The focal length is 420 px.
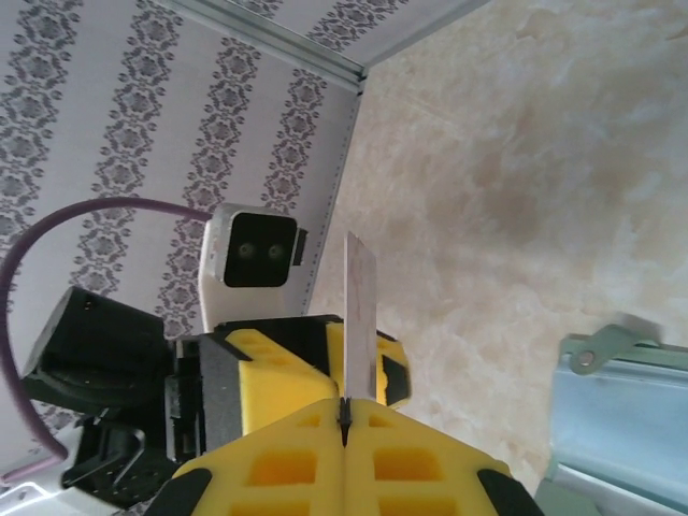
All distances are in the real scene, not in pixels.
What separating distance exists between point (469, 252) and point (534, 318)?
10.3cm

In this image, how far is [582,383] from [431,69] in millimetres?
428

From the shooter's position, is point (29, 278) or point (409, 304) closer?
point (409, 304)

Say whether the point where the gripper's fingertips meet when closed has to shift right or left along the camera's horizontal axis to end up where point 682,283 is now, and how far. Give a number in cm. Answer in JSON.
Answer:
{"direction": "right", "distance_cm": 20.2}

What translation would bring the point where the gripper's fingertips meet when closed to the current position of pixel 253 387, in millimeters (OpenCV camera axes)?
(-35, 11, 65)

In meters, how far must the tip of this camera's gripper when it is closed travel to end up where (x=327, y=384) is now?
0.068

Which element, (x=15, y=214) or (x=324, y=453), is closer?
(x=324, y=453)

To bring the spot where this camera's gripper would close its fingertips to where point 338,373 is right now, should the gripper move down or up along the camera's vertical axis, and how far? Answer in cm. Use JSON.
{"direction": "down", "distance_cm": 2.3}

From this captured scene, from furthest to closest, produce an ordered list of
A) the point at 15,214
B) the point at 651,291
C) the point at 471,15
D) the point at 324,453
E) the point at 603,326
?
the point at 15,214
the point at 471,15
the point at 603,326
the point at 651,291
the point at 324,453

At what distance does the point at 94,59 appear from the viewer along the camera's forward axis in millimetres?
646

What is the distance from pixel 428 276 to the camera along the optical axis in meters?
0.467

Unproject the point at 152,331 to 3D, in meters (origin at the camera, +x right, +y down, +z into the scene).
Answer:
(-0.121, 0.043, 0.265)

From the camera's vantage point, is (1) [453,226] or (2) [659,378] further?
(1) [453,226]

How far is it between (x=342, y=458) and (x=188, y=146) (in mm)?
744

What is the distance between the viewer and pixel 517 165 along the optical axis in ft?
1.264

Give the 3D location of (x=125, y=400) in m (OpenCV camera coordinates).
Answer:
(-0.132, 0.083, 0.253)

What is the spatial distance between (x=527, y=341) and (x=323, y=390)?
23.7 cm

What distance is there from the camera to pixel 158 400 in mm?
265

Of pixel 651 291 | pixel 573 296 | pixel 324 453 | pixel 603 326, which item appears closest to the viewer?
pixel 324 453

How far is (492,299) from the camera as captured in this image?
1.245ft

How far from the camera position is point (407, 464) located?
0.233ft

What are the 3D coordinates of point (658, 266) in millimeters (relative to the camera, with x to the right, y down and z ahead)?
(199, 2, 265)

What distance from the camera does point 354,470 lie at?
6.3cm

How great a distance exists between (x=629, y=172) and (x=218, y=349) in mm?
295

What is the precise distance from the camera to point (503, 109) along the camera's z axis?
16.38 inches

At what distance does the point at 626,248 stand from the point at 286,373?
0.252m

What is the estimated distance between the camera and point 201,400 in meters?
0.203
